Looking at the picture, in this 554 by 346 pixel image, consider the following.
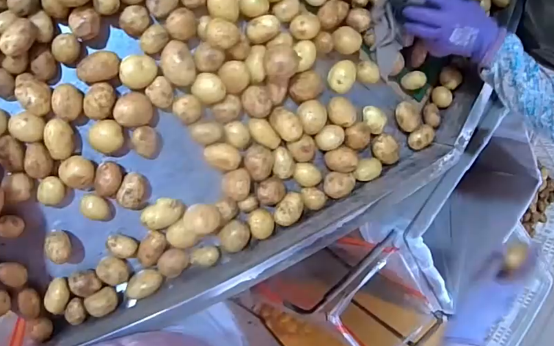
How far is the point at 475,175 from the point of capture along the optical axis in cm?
112.4

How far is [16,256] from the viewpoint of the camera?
495 mm

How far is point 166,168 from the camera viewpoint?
549 mm

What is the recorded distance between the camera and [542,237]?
1356 millimetres

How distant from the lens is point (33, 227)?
0.50m

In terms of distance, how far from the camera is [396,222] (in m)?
0.81

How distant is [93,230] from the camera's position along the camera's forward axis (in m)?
0.54

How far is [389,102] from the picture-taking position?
0.63m
